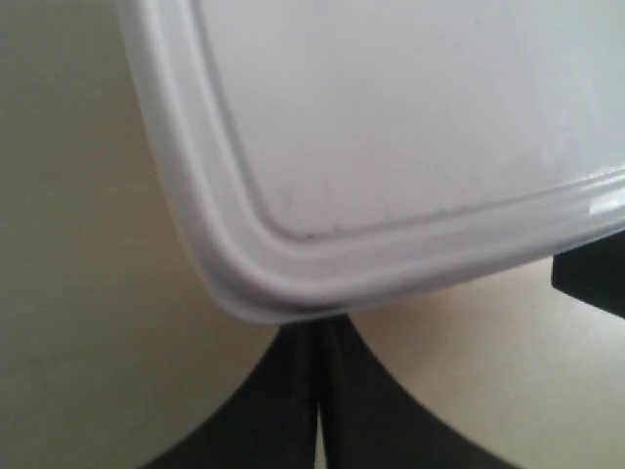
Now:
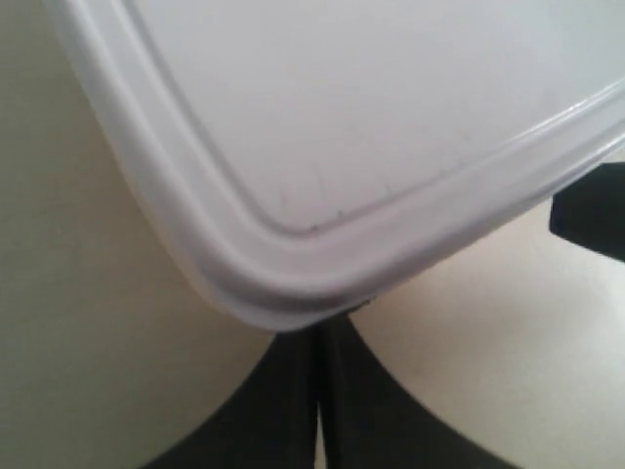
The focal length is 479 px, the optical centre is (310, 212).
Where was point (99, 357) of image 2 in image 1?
[100, 74]
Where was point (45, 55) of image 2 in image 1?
out of view
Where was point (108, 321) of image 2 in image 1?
[108, 48]
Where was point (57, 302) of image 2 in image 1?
[63, 24]
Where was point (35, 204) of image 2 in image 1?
out of view
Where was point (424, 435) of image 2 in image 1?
on the gripper
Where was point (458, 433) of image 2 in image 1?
on the gripper
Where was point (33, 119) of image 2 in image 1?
out of view
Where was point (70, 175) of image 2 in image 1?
out of view
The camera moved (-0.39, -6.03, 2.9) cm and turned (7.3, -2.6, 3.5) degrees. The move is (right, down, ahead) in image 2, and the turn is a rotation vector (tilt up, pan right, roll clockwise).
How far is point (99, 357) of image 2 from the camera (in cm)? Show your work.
In image 1: (100, 74)
Lens distortion: small
With the camera's turn undone = (100, 74) rotated by (-7.3, 2.6, -3.5) degrees = (125, 152)
Disparity in y = 152 - 357 = -205 px
Pixels from centre = 152 - 212 = -60 px
Depth = (focal length × move down - pixels from centre × move ahead) / disparity = (479 × (-6.03) - (-60) × 2.9) / (-205) = (-2888.37 - (-174)) / (-205) = -2714.37 / (-205) = 13.2 cm
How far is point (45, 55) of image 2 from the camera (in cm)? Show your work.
In image 1: out of view, so can't triangulate
Depth by eye ≈ 15.9 cm
